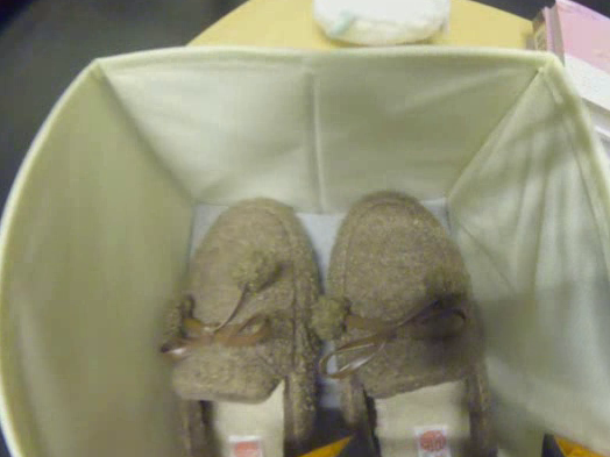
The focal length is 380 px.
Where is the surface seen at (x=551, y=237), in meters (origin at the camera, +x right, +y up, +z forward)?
(0.094, -0.001, 0.127)

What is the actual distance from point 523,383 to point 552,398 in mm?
25

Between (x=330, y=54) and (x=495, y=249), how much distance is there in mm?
135

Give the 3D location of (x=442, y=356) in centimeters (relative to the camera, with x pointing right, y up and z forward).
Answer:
(6.8, -7.5, 17.4)

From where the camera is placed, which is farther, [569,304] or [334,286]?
[334,286]

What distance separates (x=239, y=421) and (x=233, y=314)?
0.065 metres

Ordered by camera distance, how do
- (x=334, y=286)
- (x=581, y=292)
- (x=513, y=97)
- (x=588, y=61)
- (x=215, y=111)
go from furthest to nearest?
(x=588, y=61) → (x=334, y=286) → (x=215, y=111) → (x=513, y=97) → (x=581, y=292)

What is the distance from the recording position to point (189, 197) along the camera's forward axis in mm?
260

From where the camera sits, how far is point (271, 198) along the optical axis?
0.839 ft

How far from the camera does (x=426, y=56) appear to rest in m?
0.132

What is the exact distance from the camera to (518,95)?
0.147 meters

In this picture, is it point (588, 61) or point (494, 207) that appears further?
point (588, 61)

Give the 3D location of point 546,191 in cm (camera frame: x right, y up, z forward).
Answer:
(9.3, 2.1, 13.0)

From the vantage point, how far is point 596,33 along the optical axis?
28.2cm

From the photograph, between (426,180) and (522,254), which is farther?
(426,180)

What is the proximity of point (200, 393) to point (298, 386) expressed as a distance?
0.181 ft

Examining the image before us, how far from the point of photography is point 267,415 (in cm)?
17.7

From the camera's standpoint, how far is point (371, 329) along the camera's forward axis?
192 mm

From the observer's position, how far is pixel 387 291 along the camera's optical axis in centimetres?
20.1

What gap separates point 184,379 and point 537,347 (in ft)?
0.592

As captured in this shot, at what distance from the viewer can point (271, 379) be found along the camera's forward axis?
0.602 feet

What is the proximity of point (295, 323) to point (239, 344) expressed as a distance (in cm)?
3.3

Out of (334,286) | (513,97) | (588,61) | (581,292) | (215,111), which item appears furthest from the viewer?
(588,61)
